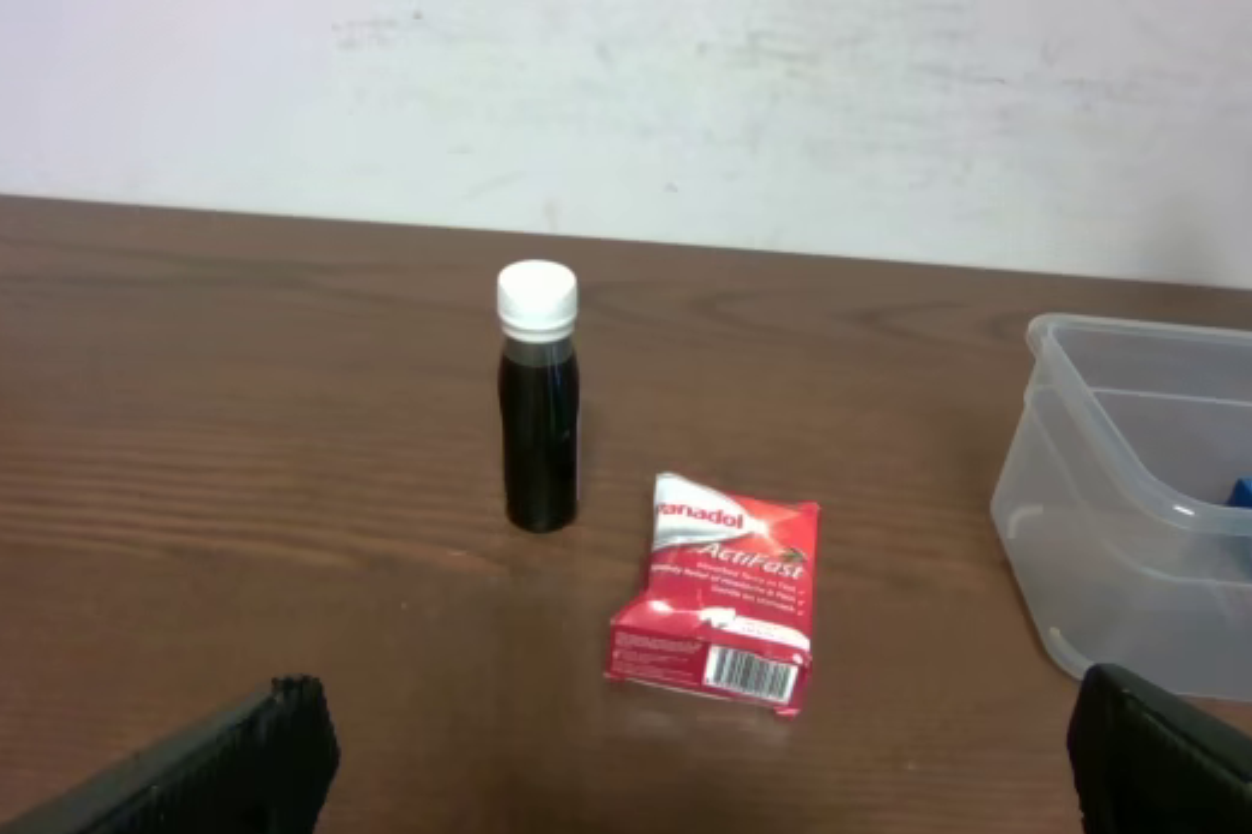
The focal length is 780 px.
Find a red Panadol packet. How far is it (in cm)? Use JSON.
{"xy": [712, 633], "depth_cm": 26.6}
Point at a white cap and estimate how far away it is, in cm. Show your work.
Location: (537, 284)
Endpoints: (537, 260), (537, 342)
Apparent span = 342 - 260 = 82 px
Actual span: about 3.0 cm
Distance from the camera = focal length * actual span / apparent span = 780 * 3.0 / 82 = 28.5 cm
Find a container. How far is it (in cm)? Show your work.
Location: (1171, 409)
Endpoints: (1211, 695), (1244, 333)
Apparent span = sqrt((1244 - 1211)^2 + (695 - 333)^2) = 364 px
Actual span: about 14.9 cm
Distance from the camera = focal length * actual span / apparent span = 780 * 14.9 / 364 = 31.9 cm
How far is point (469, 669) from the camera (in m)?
0.283
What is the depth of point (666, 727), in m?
0.271
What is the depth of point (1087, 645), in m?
0.286
